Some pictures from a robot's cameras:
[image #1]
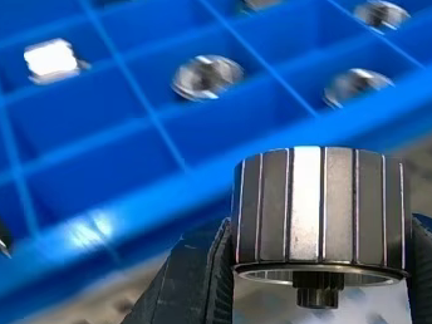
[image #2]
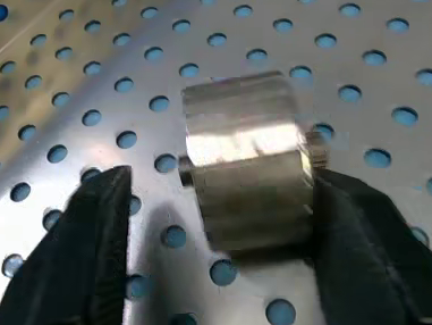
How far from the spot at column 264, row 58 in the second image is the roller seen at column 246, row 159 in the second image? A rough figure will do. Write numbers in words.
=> six centimetres
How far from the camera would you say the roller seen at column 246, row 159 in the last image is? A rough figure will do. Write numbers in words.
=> nine centimetres
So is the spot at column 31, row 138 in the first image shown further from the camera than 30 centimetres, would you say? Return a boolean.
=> false
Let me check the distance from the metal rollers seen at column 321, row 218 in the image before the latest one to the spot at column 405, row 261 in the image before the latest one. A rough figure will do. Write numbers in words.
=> two centimetres
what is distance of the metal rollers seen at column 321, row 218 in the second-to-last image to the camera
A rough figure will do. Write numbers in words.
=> eight centimetres
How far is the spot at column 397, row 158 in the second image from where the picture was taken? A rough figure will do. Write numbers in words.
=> twelve centimetres
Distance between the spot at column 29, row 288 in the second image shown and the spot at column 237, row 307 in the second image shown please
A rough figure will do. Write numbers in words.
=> five centimetres
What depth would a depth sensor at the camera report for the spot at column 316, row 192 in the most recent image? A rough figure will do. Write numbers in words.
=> ten centimetres
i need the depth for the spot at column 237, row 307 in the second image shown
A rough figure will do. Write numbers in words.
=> ten centimetres
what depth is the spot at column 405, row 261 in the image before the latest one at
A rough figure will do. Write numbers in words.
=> nine centimetres
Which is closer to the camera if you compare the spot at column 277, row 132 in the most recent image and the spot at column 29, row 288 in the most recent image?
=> the spot at column 29, row 288 in the most recent image
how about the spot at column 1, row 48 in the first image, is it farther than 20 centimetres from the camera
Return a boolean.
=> true
